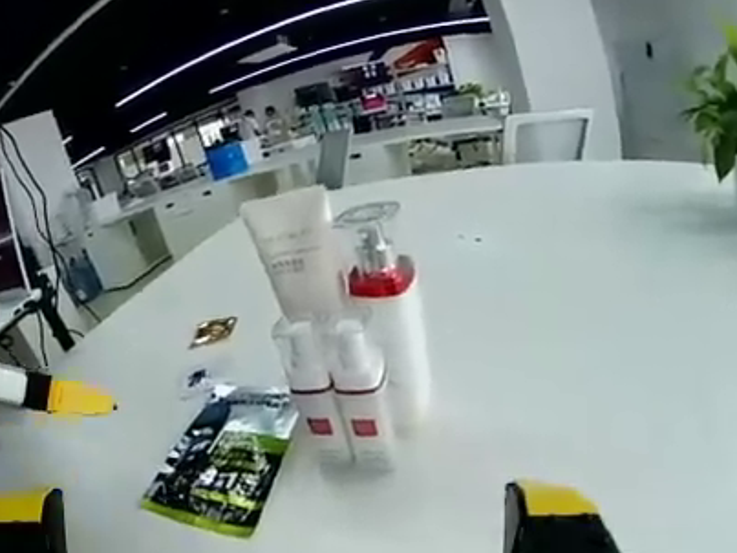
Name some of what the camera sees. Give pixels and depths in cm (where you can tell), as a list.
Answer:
- white table (619,433)
- white tube (291,255): 24.3 cm
- red collar (383,281): 23.1 cm

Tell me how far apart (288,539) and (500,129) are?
2.47 m

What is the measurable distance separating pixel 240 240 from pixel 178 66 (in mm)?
4787

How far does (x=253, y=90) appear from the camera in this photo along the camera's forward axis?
205.54 inches

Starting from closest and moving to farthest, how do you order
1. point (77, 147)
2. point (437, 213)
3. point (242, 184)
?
point (437, 213), point (242, 184), point (77, 147)

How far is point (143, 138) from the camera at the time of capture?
484.3 centimetres

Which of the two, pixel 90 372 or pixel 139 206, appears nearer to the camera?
pixel 90 372

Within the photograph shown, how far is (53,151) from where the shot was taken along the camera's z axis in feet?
10.89

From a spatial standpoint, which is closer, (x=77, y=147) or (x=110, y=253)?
(x=110, y=253)

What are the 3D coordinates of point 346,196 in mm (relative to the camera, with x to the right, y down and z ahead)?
(-56, -223, 1067)

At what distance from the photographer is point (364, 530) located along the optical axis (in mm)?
204

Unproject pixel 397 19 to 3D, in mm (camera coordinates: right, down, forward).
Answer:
(663, -3852, 4861)

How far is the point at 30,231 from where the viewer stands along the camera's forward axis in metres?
2.95

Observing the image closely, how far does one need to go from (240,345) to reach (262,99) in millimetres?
5737

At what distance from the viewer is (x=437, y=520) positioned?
20.2 centimetres

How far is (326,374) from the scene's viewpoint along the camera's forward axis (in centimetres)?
21.6

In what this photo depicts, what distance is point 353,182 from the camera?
2334 millimetres

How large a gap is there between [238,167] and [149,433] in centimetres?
278.9
